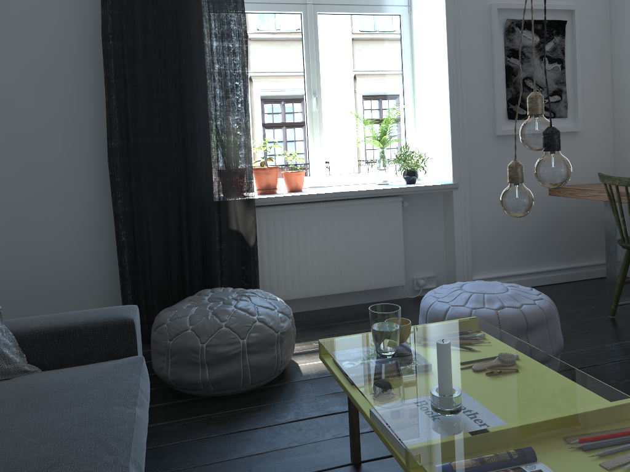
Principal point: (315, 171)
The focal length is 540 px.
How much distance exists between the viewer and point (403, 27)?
4020mm

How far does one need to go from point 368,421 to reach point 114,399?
71cm

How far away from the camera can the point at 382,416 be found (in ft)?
31.9

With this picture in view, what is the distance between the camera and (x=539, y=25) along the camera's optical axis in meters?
3.78

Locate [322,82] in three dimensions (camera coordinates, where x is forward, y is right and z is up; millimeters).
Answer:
(3882, 51, 637)

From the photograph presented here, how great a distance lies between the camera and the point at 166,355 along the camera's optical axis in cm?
232

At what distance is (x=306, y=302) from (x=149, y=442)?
1619 mm

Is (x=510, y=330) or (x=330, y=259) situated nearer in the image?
(x=510, y=330)

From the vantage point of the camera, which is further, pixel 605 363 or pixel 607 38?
pixel 607 38

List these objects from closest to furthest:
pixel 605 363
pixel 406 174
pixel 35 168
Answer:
1. pixel 605 363
2. pixel 35 168
3. pixel 406 174

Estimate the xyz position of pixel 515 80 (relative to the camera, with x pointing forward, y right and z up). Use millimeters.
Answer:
(3737, 1386, 626)

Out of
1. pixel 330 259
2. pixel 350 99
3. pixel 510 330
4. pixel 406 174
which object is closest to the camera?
pixel 510 330

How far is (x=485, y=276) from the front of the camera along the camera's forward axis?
12.1 feet

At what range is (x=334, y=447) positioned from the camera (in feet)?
6.17

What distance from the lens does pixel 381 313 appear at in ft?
5.29

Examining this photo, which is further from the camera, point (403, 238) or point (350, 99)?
point (350, 99)

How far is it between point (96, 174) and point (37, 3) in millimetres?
980

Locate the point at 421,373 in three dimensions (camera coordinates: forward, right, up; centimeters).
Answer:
(923, 182, -345)

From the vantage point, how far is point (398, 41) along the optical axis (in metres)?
4.03

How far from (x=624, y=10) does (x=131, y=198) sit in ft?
11.6

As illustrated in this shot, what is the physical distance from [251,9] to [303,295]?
1.96 m

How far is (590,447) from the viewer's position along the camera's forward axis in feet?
25.8

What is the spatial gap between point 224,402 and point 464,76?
8.27ft
